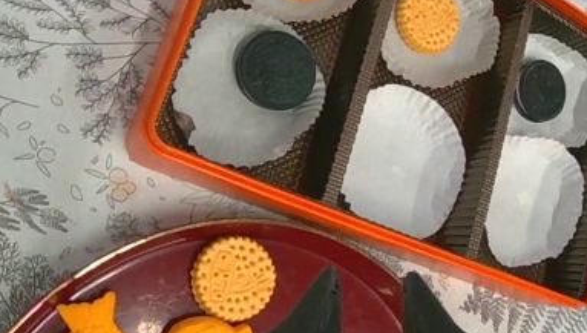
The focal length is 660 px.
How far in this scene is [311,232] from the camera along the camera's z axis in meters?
0.39

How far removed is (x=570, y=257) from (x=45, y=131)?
0.35 meters

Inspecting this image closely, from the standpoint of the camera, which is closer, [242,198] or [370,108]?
[242,198]

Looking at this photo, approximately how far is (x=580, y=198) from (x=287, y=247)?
22.6cm

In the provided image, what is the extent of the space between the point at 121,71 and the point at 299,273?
15.3cm

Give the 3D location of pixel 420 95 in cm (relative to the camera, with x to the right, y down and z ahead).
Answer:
(8.5, -4.7, 43.4)

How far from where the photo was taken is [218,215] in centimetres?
39.0

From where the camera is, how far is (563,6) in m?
0.45

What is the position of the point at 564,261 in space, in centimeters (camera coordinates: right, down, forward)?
(19.7, 6.9, 45.5)

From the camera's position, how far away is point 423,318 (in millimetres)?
109

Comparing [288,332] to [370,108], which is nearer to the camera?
[288,332]

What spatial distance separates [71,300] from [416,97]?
0.786 feet

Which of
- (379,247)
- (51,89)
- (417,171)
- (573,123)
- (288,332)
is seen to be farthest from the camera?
(573,123)

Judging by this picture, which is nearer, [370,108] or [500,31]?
[370,108]

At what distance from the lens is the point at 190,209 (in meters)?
0.39

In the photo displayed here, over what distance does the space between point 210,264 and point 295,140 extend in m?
0.09

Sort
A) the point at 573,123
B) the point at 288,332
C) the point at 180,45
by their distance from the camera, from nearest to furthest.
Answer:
1. the point at 288,332
2. the point at 180,45
3. the point at 573,123

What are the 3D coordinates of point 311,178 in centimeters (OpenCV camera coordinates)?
(1.2, 0.8, 38.9)

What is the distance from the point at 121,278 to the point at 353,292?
141 mm

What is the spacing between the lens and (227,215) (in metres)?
0.39

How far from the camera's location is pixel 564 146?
0.48 m

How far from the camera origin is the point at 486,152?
0.42m

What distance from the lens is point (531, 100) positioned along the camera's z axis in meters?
0.48
